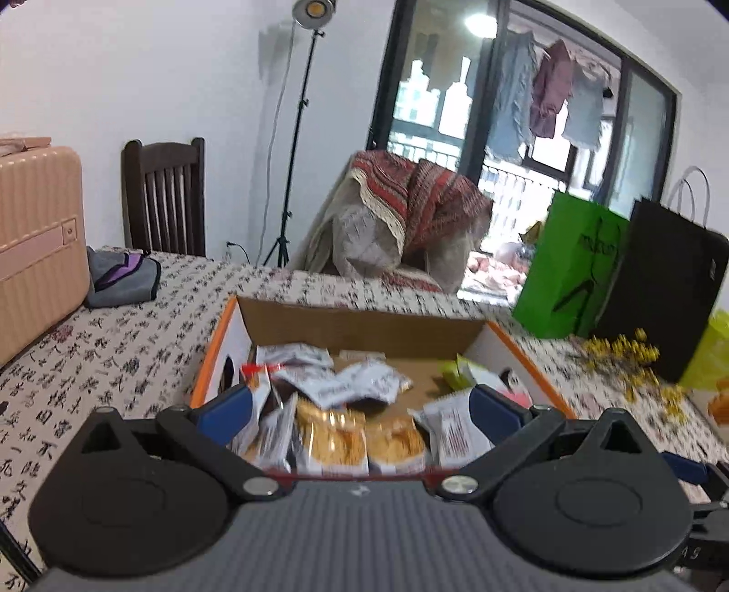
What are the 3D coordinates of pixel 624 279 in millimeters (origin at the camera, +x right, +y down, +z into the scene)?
(518, -48, 522)

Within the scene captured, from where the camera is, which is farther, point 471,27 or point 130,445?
point 471,27

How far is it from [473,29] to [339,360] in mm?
2209

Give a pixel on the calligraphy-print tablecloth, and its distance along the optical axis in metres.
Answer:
(105, 360), 0.310 metres

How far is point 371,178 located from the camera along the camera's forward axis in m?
1.096

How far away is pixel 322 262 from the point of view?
117.8 centimetres

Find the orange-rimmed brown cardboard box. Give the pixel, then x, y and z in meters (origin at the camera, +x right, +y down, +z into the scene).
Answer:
(365, 324), at (0.004, 0.024, 0.407)

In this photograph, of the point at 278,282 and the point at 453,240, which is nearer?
the point at 278,282

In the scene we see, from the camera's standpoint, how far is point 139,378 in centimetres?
30.4

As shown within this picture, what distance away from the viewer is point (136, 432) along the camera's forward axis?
3.01 inches

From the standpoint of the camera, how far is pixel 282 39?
1294 mm

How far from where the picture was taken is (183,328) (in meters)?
0.407

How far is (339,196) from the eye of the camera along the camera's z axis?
1.146m

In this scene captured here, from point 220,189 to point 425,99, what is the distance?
196.0 centimetres

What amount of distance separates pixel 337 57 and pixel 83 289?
1.626 metres

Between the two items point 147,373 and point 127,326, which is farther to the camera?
point 127,326

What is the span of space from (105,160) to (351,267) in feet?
2.540

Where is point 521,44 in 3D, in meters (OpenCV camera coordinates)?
(1.258, -2.038, 1.877)

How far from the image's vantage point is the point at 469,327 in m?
0.433
